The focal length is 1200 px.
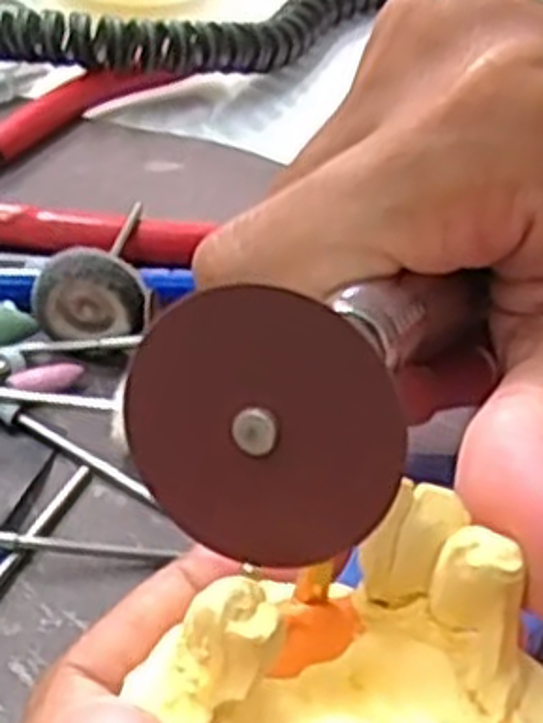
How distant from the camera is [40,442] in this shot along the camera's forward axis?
0.768 feet

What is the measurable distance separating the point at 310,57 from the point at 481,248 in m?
0.21

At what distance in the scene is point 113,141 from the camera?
32.1cm

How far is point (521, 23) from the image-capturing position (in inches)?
7.18

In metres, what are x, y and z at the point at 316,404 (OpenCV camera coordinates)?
(0.005, 0.005, 0.130)

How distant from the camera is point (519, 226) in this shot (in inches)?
6.73

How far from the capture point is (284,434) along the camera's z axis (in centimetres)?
13.2

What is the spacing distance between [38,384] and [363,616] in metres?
0.11

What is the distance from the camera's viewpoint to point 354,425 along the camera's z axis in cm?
13.0

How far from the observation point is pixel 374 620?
0.482 feet

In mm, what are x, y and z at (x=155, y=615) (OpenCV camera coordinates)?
(-15, 33, 154)

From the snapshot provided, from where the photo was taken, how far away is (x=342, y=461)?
13.1 centimetres

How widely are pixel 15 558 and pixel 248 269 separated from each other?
0.242ft

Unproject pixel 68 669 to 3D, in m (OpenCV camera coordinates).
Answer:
(-0.025, 0.038, 0.147)

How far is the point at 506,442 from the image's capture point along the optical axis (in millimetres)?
148
